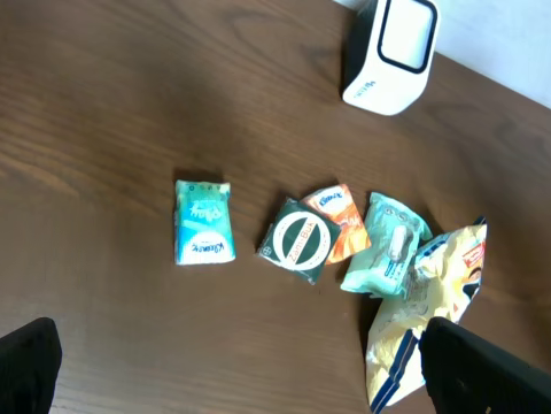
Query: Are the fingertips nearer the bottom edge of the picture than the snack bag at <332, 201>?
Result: Yes.
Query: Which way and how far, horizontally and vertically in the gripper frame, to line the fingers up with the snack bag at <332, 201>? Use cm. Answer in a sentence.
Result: To center the snack bag at <332, 201> on the tool axis, the gripper moves 9.9 centimeters to the right and 9.3 centimeters down.
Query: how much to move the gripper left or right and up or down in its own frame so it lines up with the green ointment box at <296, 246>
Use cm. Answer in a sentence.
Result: The alignment correction needed for the green ointment box at <296, 246> in the end effector's frame is 5.7 centimeters to the right and 11.7 centimeters down.
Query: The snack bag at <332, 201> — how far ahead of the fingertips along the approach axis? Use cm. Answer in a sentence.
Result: Depth-wise, along the approach, the snack bag at <332, 201> lies in front of the fingers by 28.0 centimeters.
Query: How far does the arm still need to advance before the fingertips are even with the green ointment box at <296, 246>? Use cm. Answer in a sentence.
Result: In the gripper's forward direction, the gap from the tips to the green ointment box at <296, 246> measures 23.2 centimeters.
